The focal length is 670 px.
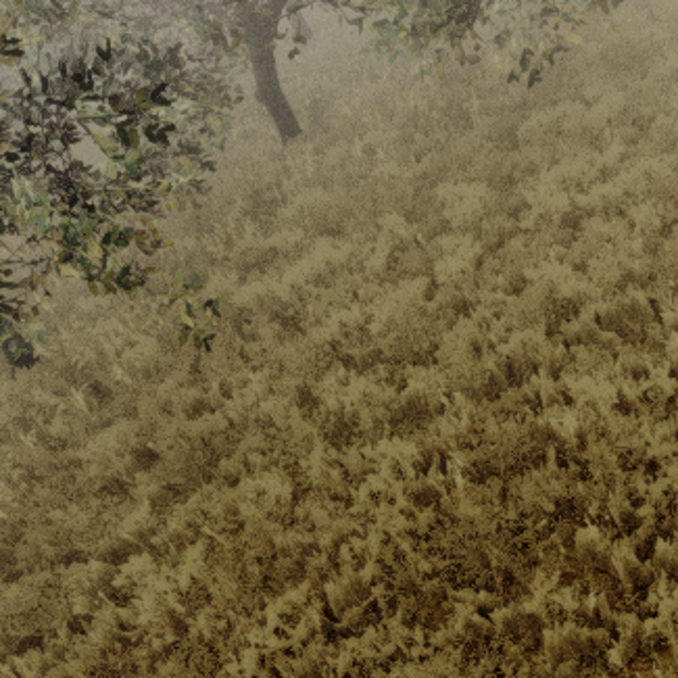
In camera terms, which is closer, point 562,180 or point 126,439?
point 126,439

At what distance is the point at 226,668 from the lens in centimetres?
405

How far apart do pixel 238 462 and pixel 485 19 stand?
20.9ft

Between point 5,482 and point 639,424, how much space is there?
19.8 ft

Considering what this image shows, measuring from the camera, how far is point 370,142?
453 inches

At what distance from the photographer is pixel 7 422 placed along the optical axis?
771cm

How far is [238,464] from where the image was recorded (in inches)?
248

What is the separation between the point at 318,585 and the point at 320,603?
434 millimetres

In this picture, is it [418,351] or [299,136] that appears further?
[299,136]

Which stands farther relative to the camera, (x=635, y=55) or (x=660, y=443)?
(x=635, y=55)

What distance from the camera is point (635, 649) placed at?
3.68 metres

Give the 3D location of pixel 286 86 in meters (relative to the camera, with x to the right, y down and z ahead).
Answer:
(-1.17, -5.81, 16.49)

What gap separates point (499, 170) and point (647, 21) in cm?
505

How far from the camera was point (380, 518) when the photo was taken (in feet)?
14.3

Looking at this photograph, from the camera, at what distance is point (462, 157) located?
9.63 metres

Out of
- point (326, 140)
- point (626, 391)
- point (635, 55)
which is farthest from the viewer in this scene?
point (326, 140)

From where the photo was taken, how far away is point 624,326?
6043 mm

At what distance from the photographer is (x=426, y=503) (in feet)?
17.3

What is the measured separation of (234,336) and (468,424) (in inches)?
152

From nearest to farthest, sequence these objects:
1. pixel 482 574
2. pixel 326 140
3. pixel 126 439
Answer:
1. pixel 482 574
2. pixel 126 439
3. pixel 326 140

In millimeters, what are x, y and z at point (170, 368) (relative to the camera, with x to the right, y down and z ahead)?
(-2062, 400, 8380)

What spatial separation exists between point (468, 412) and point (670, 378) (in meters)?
1.64

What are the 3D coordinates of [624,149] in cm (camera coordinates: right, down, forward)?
(353, -230, 831)
